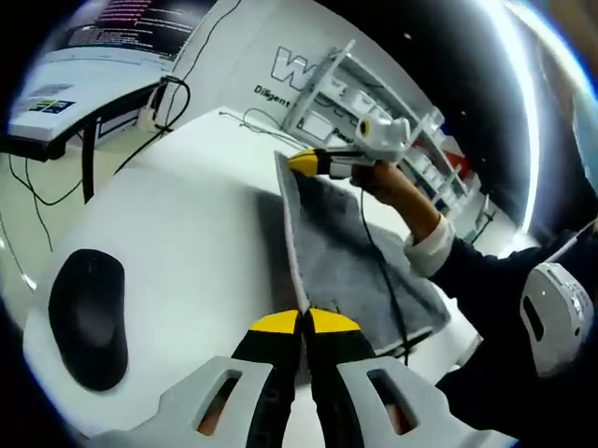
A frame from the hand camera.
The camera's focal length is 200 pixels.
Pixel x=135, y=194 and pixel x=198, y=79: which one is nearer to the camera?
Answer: pixel x=135, y=194
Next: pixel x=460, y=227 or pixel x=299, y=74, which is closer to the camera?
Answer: pixel x=299, y=74
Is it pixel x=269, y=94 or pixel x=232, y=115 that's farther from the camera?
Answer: pixel x=269, y=94
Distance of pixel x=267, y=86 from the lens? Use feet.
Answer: approx. 6.5 ft
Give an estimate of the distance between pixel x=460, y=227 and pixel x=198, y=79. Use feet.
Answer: approx. 20.9 ft
